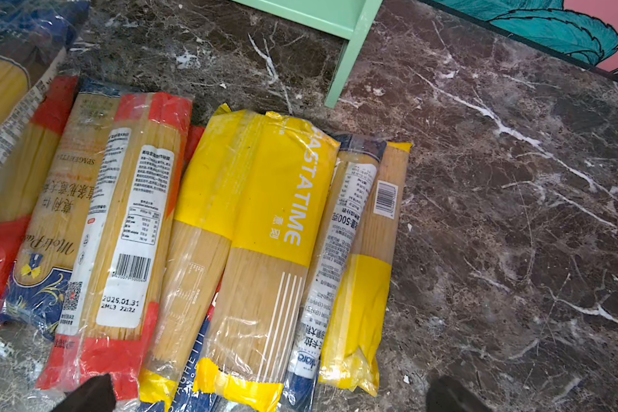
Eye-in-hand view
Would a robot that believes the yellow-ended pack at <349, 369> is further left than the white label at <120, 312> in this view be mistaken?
Yes
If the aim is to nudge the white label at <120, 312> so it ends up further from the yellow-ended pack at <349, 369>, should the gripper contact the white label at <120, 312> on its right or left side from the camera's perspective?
Right
